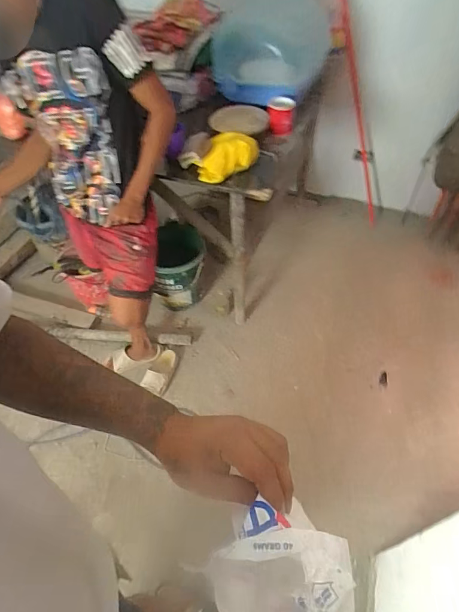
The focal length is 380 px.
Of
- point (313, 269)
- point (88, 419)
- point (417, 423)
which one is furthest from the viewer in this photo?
point (313, 269)

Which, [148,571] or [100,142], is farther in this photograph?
[148,571]

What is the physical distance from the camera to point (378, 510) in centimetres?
129.3

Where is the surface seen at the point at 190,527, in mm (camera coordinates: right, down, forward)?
(-133, 768, 1292)

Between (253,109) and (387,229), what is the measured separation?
4.087 feet

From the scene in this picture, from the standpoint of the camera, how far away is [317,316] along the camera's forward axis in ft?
6.321

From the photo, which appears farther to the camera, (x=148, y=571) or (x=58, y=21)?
(x=148, y=571)

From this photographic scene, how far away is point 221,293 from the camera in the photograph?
1.906 metres

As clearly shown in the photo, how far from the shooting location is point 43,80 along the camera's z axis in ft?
3.325

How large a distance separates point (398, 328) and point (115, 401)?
5.803ft

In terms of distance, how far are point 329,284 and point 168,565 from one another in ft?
4.826

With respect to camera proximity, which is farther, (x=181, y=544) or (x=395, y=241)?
(x=395, y=241)

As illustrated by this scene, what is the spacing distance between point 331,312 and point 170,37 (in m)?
1.348

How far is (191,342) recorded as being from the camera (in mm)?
1806

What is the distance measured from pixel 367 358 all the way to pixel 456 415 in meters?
0.418

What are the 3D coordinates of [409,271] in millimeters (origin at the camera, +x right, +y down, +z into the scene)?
(1013, -189, 2155)

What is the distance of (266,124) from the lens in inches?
57.07

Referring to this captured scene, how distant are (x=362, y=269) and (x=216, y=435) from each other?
1971 millimetres

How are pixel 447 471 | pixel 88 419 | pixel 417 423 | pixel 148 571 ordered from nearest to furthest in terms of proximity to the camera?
pixel 88 419, pixel 148 571, pixel 447 471, pixel 417 423

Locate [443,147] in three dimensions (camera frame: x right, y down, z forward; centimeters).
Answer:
(106.1, -77.8, 191.9)

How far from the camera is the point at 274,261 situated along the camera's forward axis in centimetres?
216.1

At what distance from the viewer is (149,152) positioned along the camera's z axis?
3.908 ft

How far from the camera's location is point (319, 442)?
4.814 ft
